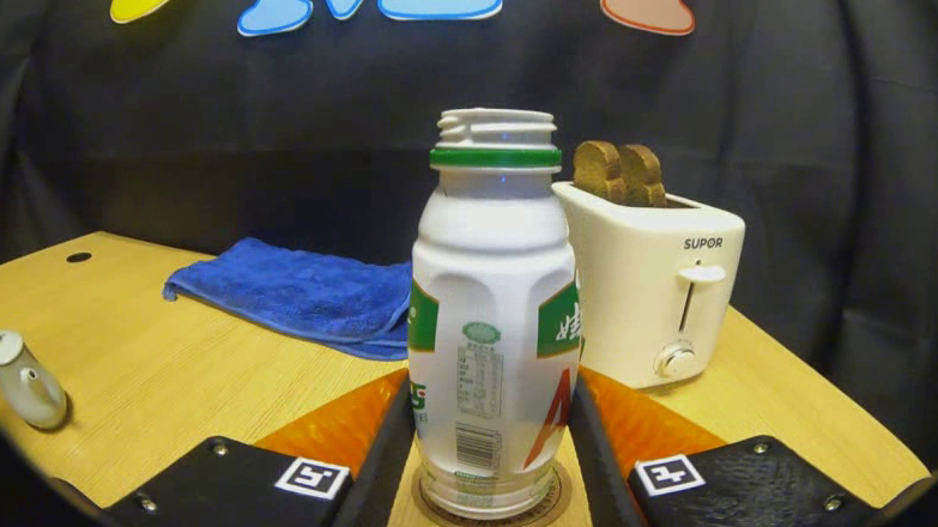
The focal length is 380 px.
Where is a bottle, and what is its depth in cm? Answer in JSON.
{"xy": [494, 316], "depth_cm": 8.9}
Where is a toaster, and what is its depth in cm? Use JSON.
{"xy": [659, 254], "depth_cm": 21.8}
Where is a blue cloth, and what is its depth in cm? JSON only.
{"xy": [328, 298], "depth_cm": 35.2}
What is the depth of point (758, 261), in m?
0.44
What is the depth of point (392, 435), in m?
0.09
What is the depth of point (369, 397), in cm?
11.0
